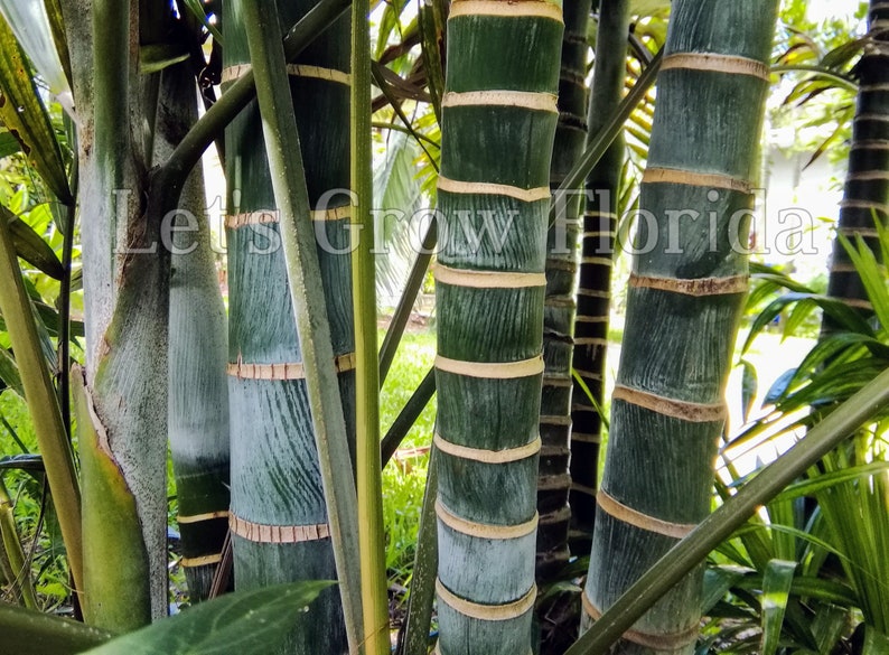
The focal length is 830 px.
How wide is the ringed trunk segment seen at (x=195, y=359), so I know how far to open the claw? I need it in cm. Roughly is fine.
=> 8 centimeters
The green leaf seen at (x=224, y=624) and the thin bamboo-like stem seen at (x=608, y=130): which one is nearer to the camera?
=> The green leaf
